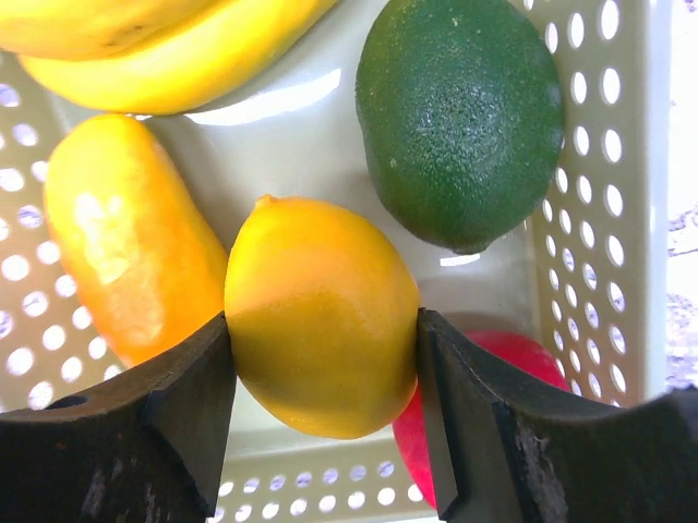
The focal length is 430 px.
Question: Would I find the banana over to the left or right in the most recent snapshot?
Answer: left

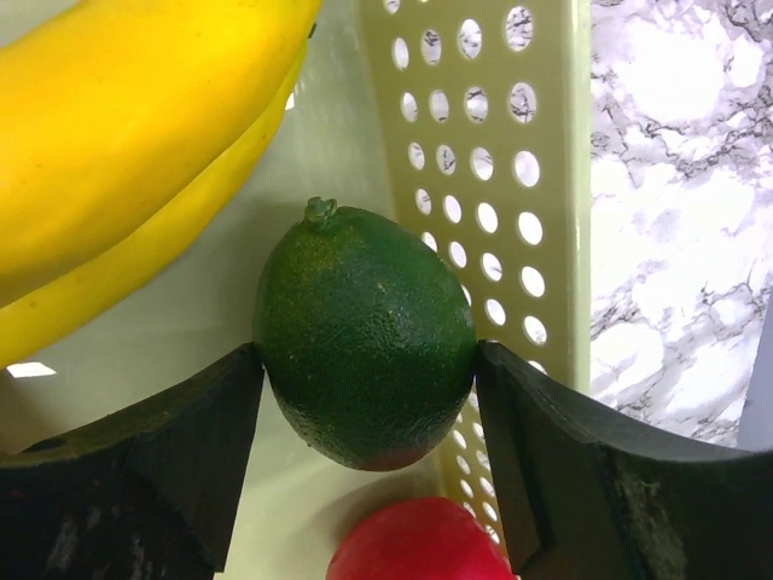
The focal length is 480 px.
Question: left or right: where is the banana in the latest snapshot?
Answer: left

